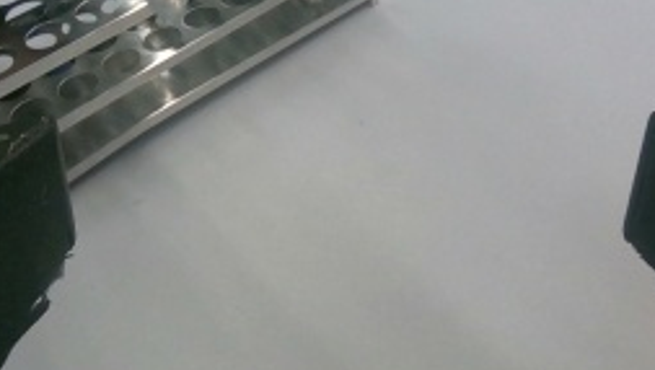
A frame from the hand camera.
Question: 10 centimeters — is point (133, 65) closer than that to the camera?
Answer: no

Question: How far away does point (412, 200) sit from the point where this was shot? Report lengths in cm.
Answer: 25

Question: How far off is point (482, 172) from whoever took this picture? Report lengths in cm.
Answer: 25

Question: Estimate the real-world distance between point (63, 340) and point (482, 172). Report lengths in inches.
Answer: 7

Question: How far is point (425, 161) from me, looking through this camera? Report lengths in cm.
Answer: 26

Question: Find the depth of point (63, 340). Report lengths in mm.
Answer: 222

